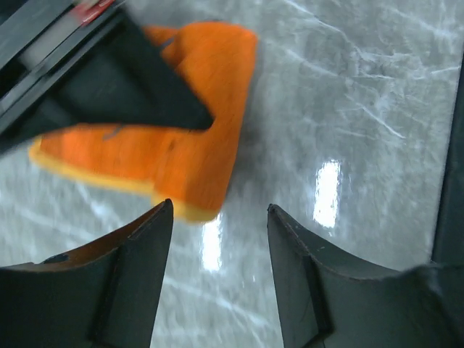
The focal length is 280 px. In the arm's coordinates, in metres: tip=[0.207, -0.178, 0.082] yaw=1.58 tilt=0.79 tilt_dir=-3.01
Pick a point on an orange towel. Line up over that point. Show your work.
Orange towel: at (181, 166)
Going straight down, the gripper lands at: (235, 189)
Gap right in the picture ≈ -0.033 m
Gap up in the picture ≈ 0.020 m
Picture right, in the arm's axes = (cos(yaw), sin(yaw)) = (cos(1.58), sin(1.58)) = (-0.009, 1.000)
Picture up, in the arm's axes = (-sin(yaw), cos(yaw)) = (-1.000, -0.009)
Move = gap right × picture right + gap up × picture up = -0.033 × (-0.009, 1.000) + 0.020 × (-1.000, -0.009) = (-0.020, -0.033) m
Goal = tip + move = (0.207, -0.178) + (-0.020, -0.033) = (0.187, -0.211) m
Distance to move = √((-0.020)² + (-0.033)²) = 0.039 m
Already lined up (within 0.02 m)? 0.039 ≥ 0.02, so no
